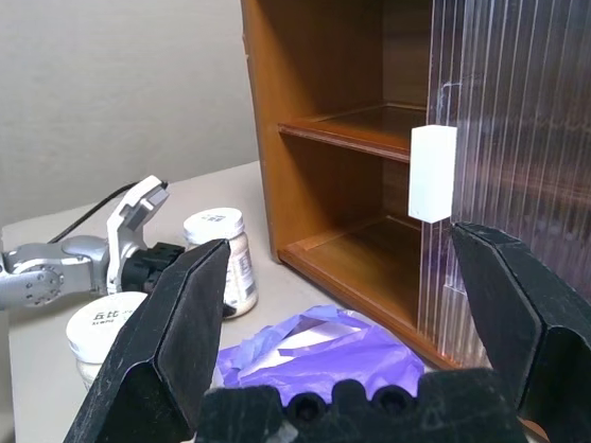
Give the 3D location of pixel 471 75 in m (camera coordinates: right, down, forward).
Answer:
(0.093, -0.077, 0.221)

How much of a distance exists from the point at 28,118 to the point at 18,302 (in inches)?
28.16

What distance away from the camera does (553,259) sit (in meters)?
0.221

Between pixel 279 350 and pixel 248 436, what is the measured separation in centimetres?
21.6

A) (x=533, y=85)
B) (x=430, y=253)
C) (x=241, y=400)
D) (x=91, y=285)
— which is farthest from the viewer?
(x=91, y=285)

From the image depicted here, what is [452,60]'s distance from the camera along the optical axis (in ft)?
0.733

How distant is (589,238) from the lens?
205 mm

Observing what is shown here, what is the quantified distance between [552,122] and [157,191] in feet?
1.083

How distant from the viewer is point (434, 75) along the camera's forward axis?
0.234 meters

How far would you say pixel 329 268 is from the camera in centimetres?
42.5

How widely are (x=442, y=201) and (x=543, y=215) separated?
5.2 cm

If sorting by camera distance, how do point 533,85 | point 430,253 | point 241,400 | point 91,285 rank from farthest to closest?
point 91,285
point 430,253
point 533,85
point 241,400

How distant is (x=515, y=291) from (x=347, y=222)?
1.436ft

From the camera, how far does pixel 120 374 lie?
65mm

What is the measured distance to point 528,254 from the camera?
0.273 feet

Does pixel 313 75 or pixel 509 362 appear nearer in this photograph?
pixel 509 362

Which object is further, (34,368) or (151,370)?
(34,368)

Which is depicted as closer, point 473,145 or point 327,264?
point 473,145

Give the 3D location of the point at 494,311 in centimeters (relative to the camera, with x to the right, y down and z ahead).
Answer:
(4.0, 1.8, 8.4)

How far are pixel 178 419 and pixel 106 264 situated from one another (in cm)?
36.2

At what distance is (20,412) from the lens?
29.9 cm

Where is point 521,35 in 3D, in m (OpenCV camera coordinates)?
(0.111, -0.092, 0.205)

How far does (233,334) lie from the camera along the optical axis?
381 millimetres
